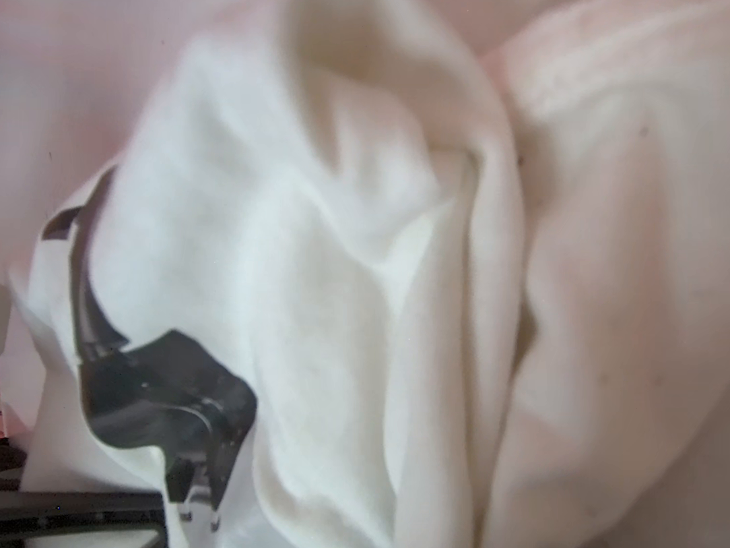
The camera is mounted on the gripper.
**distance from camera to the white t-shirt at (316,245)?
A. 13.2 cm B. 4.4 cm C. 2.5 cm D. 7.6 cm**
D

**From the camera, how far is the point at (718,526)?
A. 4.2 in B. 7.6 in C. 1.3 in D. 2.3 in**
D

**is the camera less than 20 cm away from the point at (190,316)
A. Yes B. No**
A

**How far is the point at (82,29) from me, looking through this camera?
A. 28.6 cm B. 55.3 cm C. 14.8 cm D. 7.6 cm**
A

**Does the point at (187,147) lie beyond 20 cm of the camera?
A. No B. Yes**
A

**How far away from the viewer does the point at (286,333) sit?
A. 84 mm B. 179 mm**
A

